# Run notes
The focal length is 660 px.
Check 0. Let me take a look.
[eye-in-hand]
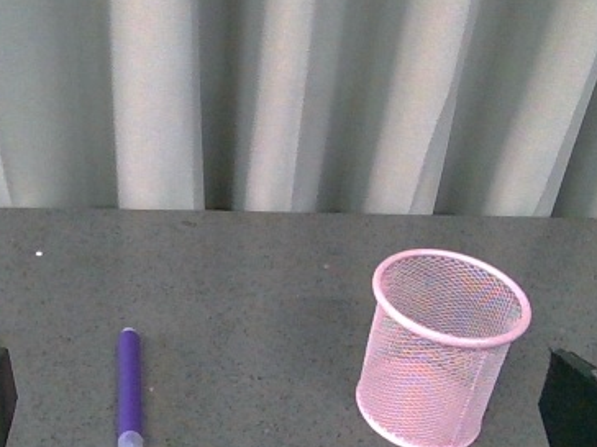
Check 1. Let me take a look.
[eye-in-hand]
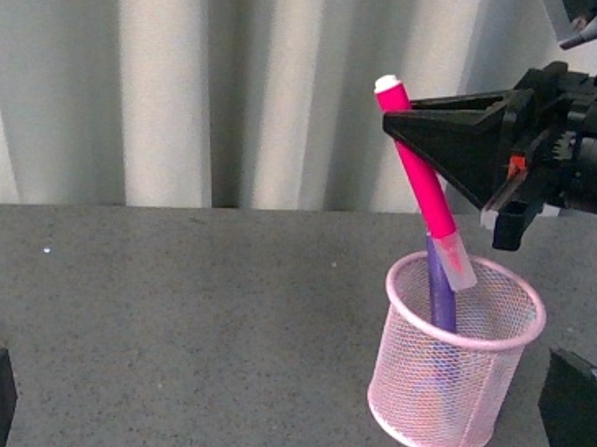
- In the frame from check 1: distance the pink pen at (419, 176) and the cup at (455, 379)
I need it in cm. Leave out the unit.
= 11.7
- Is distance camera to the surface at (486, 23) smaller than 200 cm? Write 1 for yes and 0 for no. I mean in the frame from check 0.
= 1
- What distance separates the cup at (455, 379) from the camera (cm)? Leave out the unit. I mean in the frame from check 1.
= 37.4
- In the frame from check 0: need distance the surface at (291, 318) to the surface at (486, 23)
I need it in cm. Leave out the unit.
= 33.5
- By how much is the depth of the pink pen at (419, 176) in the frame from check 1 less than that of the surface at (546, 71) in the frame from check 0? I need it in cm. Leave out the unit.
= 29.2
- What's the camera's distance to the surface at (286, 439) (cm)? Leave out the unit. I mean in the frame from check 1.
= 40.5
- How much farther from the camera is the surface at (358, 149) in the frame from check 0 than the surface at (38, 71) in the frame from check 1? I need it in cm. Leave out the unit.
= 11.9
